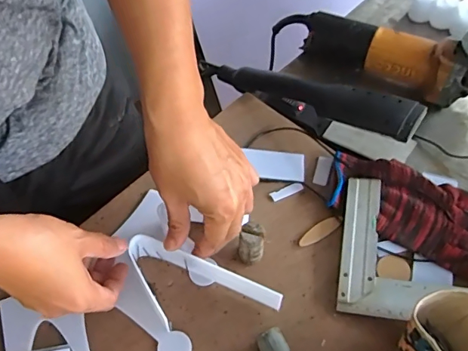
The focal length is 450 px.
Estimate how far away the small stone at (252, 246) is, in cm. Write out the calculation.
Edge pixels: (253, 221), (249, 265)
True size ≈ 4.4 cm
Size in the image = √((253 − 249)² + (265 − 221)²) = 44 px
Distance = focal length × true size / size in the image = 450 × 4.4 / 44 = 45.0 cm
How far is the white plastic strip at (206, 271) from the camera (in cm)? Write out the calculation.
Edge pixels: (127, 250), (283, 296)
True size ≈ 15.5 cm
Size in the image = √((283 − 127)² + (296 − 250)²) = 163 px
Distance = focal length × true size / size in the image = 450 × 15.5 / 163 = 42.8 cm
